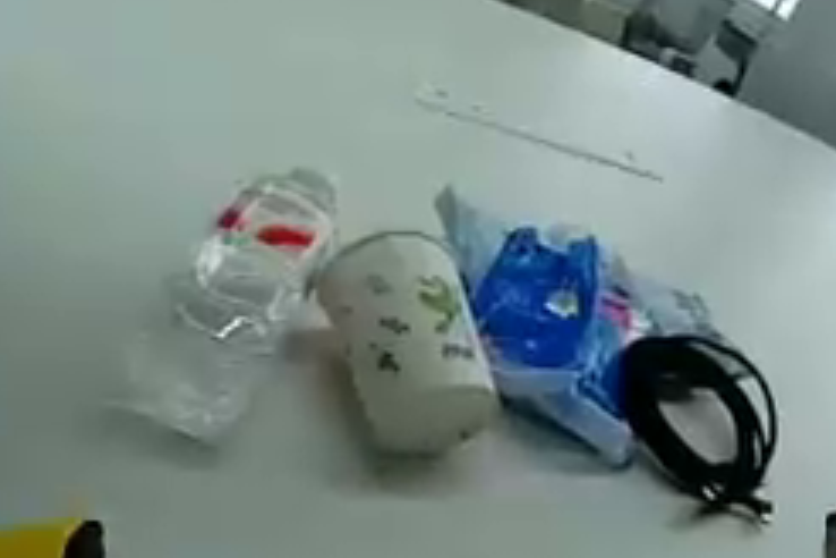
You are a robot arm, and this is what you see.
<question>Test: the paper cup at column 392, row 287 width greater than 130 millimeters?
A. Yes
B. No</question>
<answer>B. No</answer>
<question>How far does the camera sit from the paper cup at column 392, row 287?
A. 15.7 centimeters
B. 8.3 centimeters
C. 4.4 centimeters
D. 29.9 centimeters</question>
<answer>D. 29.9 centimeters</answer>
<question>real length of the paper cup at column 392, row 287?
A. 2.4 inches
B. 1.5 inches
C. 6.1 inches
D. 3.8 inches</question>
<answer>D. 3.8 inches</answer>
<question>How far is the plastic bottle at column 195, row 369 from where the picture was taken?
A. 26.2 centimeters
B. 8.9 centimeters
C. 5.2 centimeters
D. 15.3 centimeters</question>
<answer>A. 26.2 centimeters</answer>
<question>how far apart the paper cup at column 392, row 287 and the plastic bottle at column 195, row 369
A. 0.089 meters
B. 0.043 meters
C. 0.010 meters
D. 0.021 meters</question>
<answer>A. 0.089 meters</answer>
